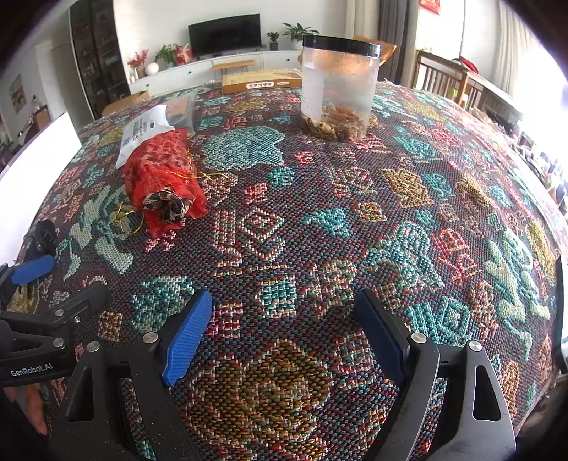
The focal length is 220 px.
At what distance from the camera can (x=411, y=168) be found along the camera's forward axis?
0.198 meters

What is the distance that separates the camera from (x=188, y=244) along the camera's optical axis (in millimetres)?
147

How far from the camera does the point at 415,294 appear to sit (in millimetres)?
117

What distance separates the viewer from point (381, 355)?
0.076 m

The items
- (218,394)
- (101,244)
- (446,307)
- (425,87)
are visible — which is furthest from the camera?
(425,87)

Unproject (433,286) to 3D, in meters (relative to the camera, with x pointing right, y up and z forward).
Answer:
(0.103, -0.035, 0.118)

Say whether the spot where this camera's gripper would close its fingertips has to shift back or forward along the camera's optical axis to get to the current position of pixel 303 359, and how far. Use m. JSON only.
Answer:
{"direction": "back", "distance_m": 0.030}

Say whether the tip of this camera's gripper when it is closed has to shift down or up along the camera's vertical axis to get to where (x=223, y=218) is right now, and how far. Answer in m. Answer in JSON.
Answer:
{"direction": "up", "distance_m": 0.049}

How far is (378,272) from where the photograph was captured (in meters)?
0.129

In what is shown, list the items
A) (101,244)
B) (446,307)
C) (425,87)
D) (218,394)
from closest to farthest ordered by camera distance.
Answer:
(218,394) < (446,307) < (101,244) < (425,87)

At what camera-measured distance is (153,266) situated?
136 millimetres

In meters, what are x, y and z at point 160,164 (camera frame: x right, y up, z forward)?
(-0.086, 0.050, 0.134)

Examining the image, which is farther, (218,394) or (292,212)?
(292,212)

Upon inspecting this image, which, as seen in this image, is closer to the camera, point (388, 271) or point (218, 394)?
point (218, 394)

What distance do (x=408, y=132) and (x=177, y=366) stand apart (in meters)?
0.357

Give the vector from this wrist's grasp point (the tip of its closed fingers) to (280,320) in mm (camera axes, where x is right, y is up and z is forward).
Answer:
(-1, -10, -16)

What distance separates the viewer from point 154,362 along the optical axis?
0.056 meters

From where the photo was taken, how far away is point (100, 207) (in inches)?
6.97

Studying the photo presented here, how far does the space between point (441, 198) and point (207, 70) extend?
9.593 feet

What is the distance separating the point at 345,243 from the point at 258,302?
6.9 centimetres

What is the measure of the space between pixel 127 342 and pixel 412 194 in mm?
251

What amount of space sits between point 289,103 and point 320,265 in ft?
0.939

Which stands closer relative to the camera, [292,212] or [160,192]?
[160,192]

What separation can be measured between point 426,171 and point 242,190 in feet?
0.644

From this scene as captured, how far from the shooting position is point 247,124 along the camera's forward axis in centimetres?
25.7

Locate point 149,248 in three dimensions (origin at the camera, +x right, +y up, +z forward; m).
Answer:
(-0.099, -0.011, 0.145)

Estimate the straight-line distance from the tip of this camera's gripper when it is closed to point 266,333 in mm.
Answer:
28
